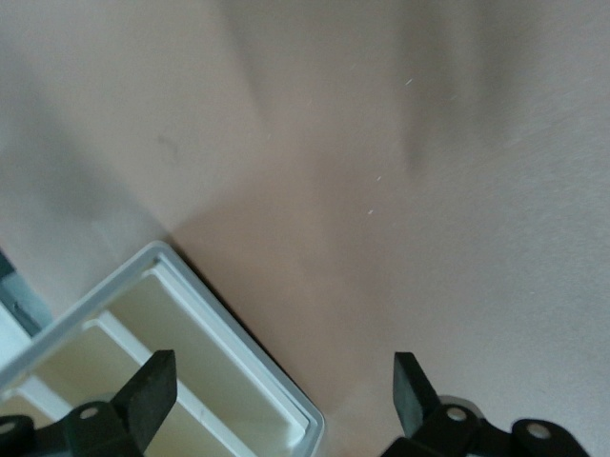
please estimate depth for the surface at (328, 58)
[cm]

20 cm

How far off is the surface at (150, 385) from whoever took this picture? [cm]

13 cm

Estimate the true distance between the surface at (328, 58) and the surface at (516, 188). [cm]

12 cm

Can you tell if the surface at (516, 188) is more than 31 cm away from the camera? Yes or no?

no

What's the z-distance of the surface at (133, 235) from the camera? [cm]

40 cm

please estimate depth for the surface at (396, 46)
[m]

0.18 m

